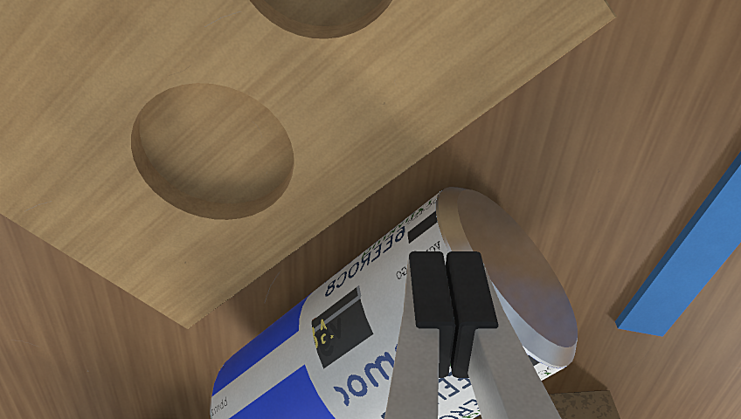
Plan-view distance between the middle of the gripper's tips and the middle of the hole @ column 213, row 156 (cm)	6 centimeters
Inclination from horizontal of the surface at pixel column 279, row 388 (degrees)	58 deg
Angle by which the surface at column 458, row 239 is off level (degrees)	75 deg
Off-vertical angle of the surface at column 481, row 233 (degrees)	0 deg
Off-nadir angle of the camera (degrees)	37 deg
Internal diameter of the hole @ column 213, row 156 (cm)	5 centimeters
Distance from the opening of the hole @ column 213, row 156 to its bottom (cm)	1 centimeter
